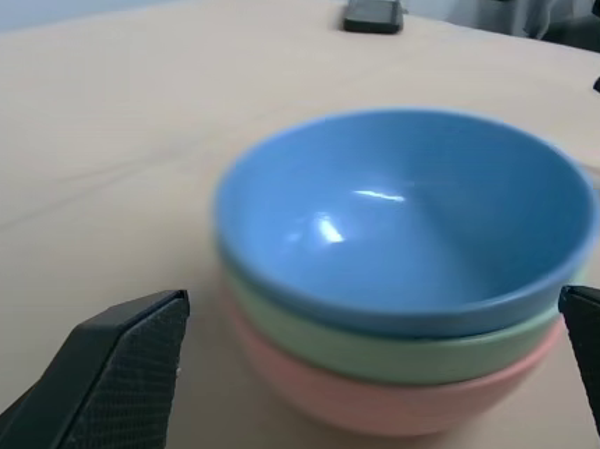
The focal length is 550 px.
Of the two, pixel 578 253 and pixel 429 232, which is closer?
pixel 578 253

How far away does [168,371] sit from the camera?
8.9cm

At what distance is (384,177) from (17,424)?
22.3 cm

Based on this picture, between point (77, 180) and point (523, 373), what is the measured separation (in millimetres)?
315

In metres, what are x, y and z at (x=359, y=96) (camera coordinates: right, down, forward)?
(0.057, -0.122, 0.535)

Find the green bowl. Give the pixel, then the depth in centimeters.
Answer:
(437,352), 15.2 centimeters

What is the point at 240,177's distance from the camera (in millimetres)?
221

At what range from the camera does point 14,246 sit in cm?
31.7

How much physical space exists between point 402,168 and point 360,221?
33mm

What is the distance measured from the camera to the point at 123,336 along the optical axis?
0.246ft

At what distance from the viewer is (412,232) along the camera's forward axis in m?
0.259

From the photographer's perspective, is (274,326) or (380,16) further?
(380,16)

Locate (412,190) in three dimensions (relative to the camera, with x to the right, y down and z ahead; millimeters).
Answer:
(54, -16, 265)

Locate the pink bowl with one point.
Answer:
[367,403]

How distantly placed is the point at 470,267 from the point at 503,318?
0.290ft

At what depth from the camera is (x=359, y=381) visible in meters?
0.164

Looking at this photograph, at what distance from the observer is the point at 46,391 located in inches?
2.57

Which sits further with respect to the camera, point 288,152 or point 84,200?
point 84,200

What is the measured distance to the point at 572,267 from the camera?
16.1cm
